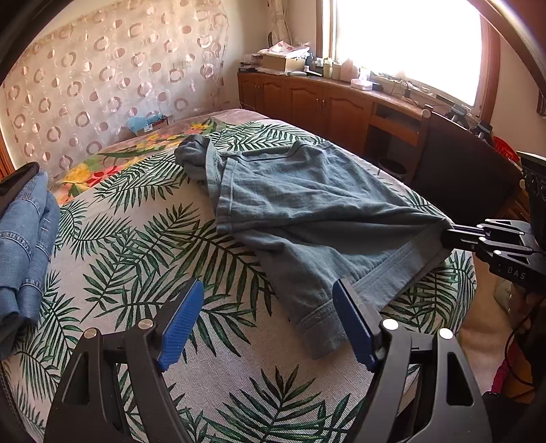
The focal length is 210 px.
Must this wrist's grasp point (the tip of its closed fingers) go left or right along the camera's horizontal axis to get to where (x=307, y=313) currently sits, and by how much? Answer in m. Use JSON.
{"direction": "right", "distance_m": 0.027}

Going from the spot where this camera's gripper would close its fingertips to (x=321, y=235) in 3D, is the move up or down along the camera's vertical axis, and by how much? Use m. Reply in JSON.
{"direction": "up", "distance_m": 0.029}

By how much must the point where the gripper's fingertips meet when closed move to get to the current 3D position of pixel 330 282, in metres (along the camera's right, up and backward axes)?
(0.043, -0.002, -0.006)

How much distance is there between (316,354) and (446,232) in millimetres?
160

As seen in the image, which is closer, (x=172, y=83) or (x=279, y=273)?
(x=279, y=273)

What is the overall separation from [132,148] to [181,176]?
1.022 meters

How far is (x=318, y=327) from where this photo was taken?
0.407 ft

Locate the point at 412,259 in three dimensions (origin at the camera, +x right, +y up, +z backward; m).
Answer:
(0.126, -0.027, -0.152)

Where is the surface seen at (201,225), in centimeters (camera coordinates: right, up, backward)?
(-6.8, 0.4, -21.0)

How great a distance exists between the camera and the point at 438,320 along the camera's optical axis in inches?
5.02

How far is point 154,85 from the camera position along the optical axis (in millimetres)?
1328

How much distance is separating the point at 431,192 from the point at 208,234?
859mm

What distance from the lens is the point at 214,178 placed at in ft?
0.685

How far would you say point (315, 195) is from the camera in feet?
0.624

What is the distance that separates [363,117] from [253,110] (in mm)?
1138

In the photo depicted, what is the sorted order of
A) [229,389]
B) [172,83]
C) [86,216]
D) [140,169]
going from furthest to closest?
1. [172,83]
2. [140,169]
3. [86,216]
4. [229,389]

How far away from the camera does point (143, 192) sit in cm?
25.5

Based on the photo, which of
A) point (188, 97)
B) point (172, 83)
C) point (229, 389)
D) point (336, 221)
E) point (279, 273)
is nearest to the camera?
point (229, 389)

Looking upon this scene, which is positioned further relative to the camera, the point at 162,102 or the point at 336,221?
the point at 162,102

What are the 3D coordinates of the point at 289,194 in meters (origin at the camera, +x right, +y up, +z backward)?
(0.020, 0.032, -0.192)

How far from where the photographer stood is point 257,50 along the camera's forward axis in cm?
159.4

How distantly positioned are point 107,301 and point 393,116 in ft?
4.528

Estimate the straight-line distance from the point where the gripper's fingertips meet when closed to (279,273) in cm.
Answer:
2.8

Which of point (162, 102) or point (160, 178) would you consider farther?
point (162, 102)

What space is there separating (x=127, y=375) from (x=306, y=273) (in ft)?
0.529

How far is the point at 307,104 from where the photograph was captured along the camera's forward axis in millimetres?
1321

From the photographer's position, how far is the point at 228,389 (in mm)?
108
